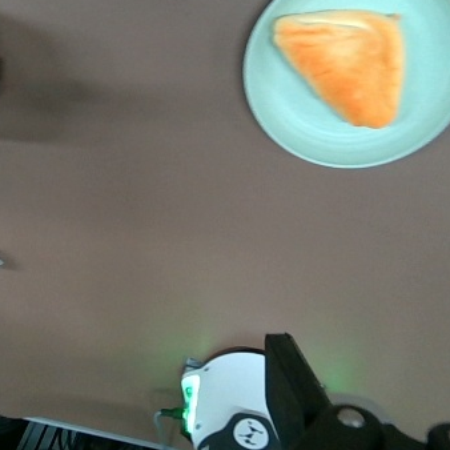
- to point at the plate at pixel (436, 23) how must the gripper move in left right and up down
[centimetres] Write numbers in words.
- right by twenty-six centimetres and up by thirteen centimetres
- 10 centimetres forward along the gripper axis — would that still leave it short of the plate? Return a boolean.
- true
